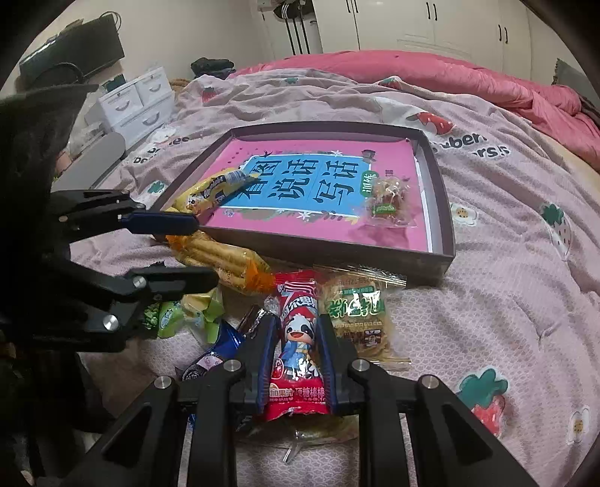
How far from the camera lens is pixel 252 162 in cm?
29.7

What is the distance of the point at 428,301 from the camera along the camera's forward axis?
0.140 meters

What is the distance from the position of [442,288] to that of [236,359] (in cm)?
14.4

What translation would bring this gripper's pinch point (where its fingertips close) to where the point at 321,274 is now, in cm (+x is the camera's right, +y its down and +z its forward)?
(1.6, -2.8, 3.4)

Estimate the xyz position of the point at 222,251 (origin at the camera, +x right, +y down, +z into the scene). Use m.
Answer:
(-0.051, -0.008, 0.152)

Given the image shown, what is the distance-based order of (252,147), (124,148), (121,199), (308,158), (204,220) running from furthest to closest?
(124,148) > (252,147) > (308,158) > (204,220) > (121,199)

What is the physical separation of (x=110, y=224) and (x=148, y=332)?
9.9 cm

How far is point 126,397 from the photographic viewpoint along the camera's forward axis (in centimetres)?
13.2

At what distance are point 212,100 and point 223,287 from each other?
0.647 meters

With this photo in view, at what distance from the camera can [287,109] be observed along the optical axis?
1.306ft

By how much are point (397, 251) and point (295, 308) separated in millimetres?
75

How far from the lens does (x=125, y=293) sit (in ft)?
0.276

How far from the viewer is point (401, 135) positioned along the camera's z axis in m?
0.261

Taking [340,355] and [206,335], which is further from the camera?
[206,335]

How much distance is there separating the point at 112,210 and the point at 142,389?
142 mm

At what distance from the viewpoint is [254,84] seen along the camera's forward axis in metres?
0.491

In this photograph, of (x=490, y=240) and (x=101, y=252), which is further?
(x=101, y=252)

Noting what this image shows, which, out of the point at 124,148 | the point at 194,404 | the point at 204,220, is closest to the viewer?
the point at 194,404

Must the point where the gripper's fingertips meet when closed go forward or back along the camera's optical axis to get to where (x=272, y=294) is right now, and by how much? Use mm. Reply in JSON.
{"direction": "forward", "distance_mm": 24}

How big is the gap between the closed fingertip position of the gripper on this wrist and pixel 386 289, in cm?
6.2

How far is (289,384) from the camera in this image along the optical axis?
0.088m

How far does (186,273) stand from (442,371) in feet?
0.526

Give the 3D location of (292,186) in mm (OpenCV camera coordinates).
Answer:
(-5, -83, 243)

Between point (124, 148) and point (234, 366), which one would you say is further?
point (124, 148)

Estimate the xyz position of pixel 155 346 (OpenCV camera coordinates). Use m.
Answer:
(-0.119, 0.071, 0.159)

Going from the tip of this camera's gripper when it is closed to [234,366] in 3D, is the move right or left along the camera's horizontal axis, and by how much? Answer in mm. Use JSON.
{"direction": "left", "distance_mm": 24}

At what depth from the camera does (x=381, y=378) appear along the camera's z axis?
7.1 centimetres
